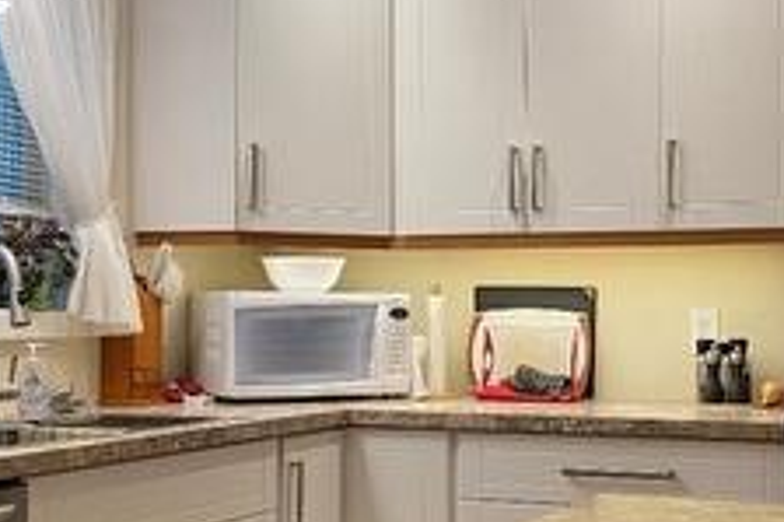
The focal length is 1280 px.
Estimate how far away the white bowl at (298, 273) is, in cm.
376.8
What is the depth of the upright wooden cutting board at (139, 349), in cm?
353.9
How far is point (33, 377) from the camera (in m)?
3.041
